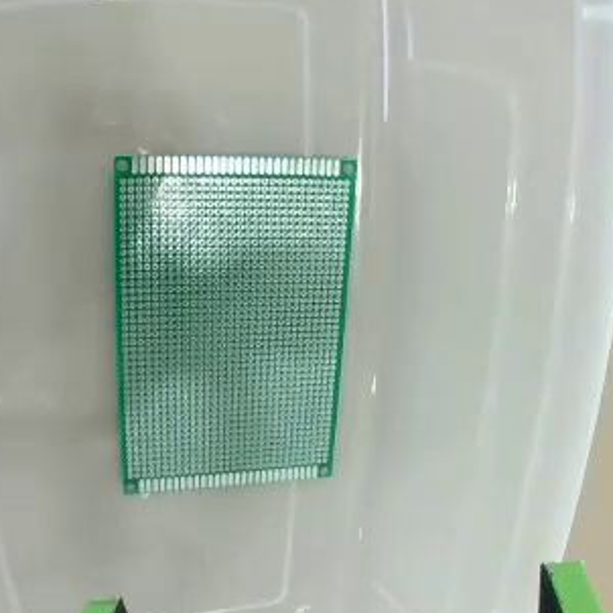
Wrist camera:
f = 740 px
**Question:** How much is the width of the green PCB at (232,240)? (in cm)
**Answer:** 8.0 cm.

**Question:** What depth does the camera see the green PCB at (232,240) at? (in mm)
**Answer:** 243 mm.

